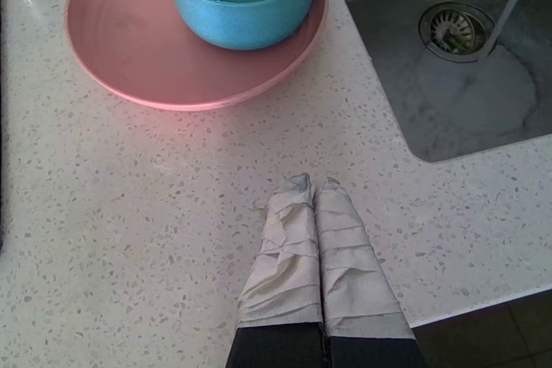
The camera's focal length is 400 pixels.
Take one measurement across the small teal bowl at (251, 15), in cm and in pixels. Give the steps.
True size ≈ 9.1 cm
Opposite edges: (181, 15), (305, 15)
Apparent size = 305 − 181 = 124 px
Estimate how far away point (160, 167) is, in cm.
28.9
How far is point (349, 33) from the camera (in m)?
0.324
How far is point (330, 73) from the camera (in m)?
0.311
